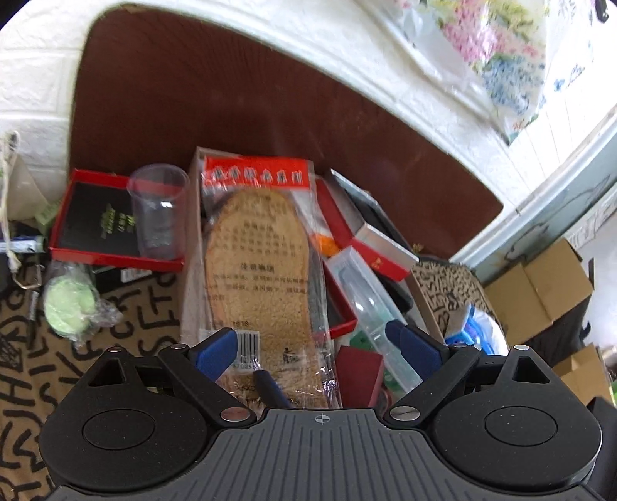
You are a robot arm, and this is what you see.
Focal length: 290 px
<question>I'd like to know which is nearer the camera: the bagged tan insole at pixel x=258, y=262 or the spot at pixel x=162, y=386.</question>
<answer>spot at pixel x=162, y=386</answer>
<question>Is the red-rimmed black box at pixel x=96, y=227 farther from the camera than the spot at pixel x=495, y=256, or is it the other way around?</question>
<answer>spot at pixel x=495, y=256</answer>
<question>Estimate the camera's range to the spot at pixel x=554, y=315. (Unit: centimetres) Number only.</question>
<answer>101.4</answer>
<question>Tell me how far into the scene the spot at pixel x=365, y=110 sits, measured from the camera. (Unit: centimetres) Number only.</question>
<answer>31.0</answer>
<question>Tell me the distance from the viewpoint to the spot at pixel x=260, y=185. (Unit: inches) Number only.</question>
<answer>10.2</answer>
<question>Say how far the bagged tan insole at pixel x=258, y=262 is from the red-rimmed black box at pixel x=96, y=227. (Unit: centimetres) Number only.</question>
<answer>17.9</answer>
